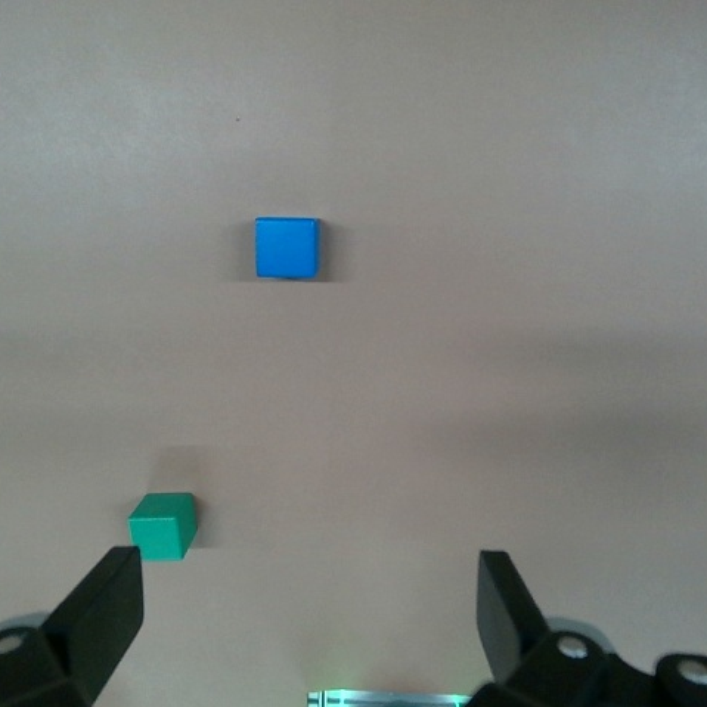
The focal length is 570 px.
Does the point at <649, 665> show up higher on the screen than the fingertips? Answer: No.
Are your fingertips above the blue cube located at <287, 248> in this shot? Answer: No.
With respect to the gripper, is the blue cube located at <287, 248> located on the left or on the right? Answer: Going by the photo, left.
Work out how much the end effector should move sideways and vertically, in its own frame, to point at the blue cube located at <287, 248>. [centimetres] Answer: Go 4.2cm left and 11.3cm up.
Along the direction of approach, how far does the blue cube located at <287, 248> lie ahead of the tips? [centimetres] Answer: It's 33.5cm.
